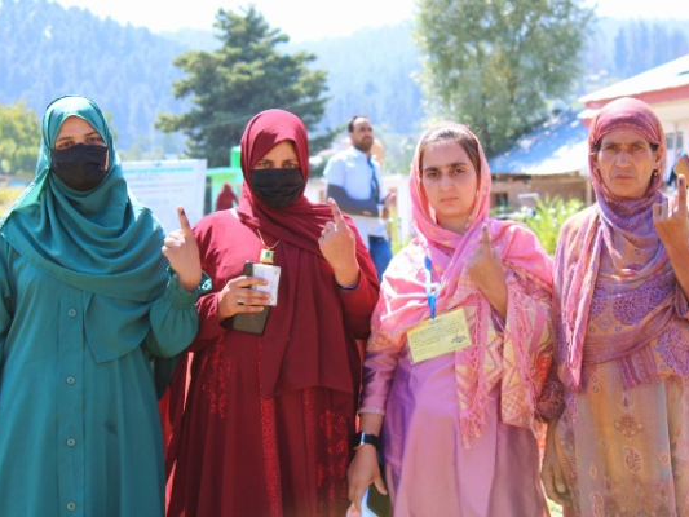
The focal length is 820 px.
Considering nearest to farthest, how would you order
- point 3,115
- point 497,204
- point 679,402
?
point 679,402 → point 497,204 → point 3,115

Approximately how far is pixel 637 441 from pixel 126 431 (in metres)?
1.47

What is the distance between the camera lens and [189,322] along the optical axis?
96.6 inches

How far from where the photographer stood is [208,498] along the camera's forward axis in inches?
98.4

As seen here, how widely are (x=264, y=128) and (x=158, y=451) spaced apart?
1057mm

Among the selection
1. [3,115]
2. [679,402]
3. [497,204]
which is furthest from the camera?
[3,115]

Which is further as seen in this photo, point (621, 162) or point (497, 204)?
point (497, 204)

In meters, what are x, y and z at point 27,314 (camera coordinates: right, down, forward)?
(-0.92, 0.16, 2.38)

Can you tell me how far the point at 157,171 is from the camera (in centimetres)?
935

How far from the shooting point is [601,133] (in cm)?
237

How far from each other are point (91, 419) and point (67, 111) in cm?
93

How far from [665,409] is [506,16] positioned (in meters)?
31.6

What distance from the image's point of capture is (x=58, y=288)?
7.84ft

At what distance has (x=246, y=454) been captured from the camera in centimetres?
247

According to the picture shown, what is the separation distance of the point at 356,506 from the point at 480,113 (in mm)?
30337

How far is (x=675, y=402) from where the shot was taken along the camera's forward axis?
2271 mm

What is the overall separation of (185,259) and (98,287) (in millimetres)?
266

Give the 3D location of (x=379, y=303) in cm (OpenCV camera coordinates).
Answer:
(11, 14, 258)

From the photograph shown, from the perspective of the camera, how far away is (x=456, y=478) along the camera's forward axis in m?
2.39

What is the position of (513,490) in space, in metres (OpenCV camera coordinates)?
(0.49, 0.68, 2.39)

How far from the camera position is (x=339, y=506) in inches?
100

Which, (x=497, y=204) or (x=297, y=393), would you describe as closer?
(x=297, y=393)

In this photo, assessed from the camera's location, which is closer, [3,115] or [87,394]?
[87,394]
